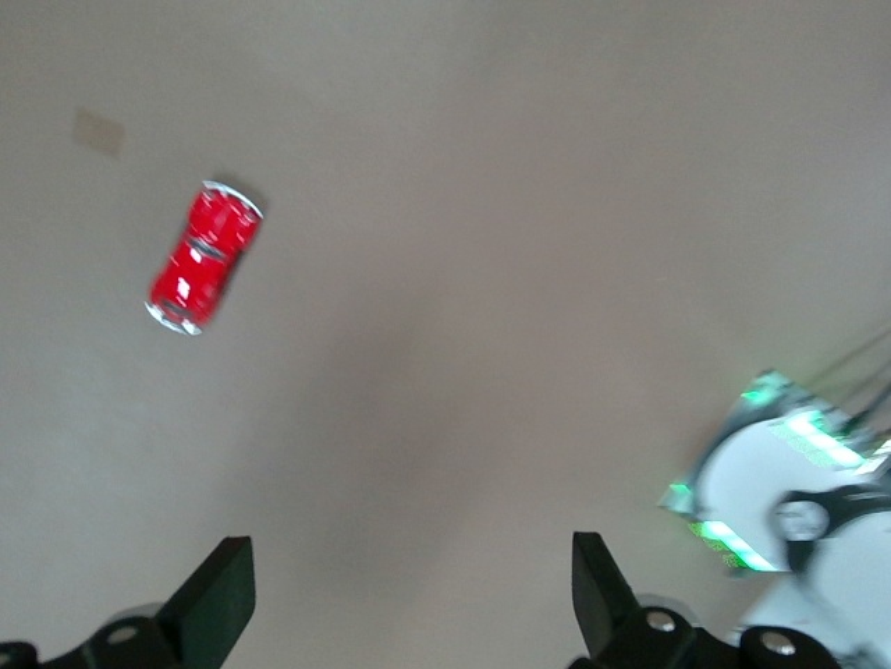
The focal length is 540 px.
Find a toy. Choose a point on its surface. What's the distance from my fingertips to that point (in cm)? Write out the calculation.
Where the fingertips would meet: at (415, 544), depth ≈ 16.4 cm
Toy: at (206, 257), depth ≈ 39.2 cm
Forward = object depth - fingertip depth = 39.2 - 16.4 = 22.8 cm
Right of the fingertips ≈ -16.7 cm
Down from the fingertips ≈ -12.3 cm
Distance = √(forward² + right² + down²) = √(22.8² + (-16.7)² + (-12.3)²) = 30.8 cm
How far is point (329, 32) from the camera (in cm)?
37.9
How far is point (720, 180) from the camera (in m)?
0.490
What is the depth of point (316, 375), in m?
0.471
